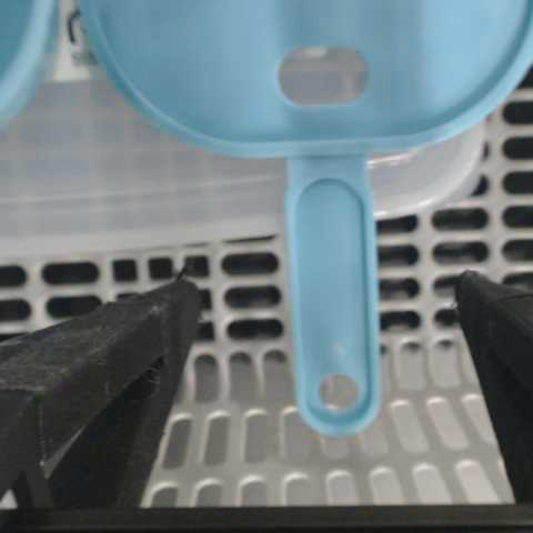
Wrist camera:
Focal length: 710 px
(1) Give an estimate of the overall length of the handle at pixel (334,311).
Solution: 3.2 inches
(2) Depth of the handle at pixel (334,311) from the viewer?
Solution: 8.1 inches
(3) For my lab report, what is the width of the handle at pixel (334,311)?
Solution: 1.0 inches
